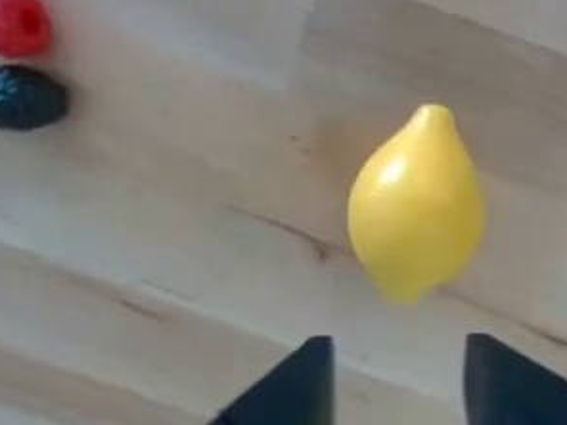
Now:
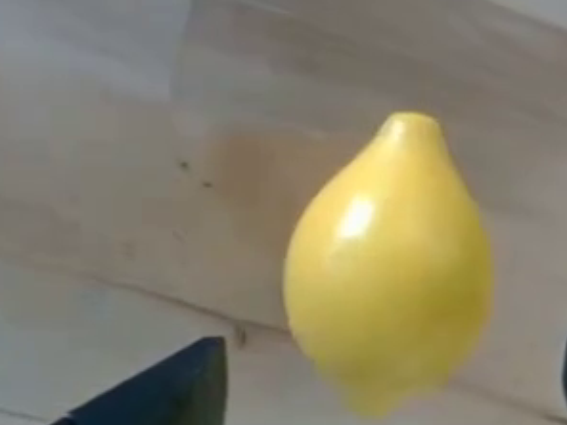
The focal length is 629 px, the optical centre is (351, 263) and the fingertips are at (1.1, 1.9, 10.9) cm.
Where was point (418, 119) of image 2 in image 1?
[438, 109]
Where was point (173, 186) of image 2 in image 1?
[285, 151]
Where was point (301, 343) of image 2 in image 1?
[358, 256]
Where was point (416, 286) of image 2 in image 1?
[427, 221]
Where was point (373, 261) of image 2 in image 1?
[399, 203]
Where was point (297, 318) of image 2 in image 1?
[355, 241]
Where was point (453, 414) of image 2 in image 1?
[465, 323]
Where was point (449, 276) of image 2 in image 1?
[448, 216]
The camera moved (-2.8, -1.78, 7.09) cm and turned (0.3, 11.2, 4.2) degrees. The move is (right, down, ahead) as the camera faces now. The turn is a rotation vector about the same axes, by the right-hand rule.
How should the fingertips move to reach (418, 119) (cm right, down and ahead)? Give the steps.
Match in image 1: (438, 109)
Lens distortion: small
With the camera's turn undone = (438, 109) rotated by (-0.3, -11.2, -4.2) degrees = (303, 112)
Shift in x = 303 - 418 = -115 px
Pixels from centre = 303 - 351 = -48 px
Depth = (focal length × move right - pixels from centre × move ahead) / shift = (629 × (-2.8) - (-48) × 7.09) / (-115) = (-1761.2 - (-340.32)) / (-115) = -1420.88 / (-115) = 12.4 cm
Right of the camera = (x - centre x) × depth / focal length = (418 - 351) × 12.4 / 629 = 1.3 cm
Down from the camera = (y - centre y) × depth / focal length = (119 - 263) × 12.4 / 629 = -2.8 cm
From the fingertips = (right, down, depth) - fingertips = (1.3, -2.8, 12.4) - (1.1, 1.9, 10.9) = (0.2, -4.7, 1.5) cm
Between the fingers? no
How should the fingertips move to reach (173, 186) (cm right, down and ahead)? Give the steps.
Match in image 1: (285, 151)
Lens distortion: small
With the camera's turn undone = (285, 151) rotated by (-0.3, -11.2, -4.2) degrees = (148, 160)
Shift in y = 160 - 186 = -26 px
Pixels from centre = 160 - 263 = -103 px
Depth = (focal length × move down - pixels from centre × move ahead) / shift = (629 × (-1.78) - (-103) × 7.09) / (-26) = (-1119.62 - (-730.27)) / (-26) = -389.35 / (-26) = 15.0 cm
Right of the camera = (x - centre x) × depth / focal length = (173 - 351) × 15.0 / 629 = -4.2 cm
Down from the camera = (y - centre y) × depth / focal length = (186 - 263) × 15.0 / 629 = -1.8 cm
From the fingertips = (right, down, depth) - fingertips = (-4.2, -1.8, 15.0) - (1.1, 1.9, 10.9) = (-5.3, -3.7, 4.1) cm
Between the fingers? no
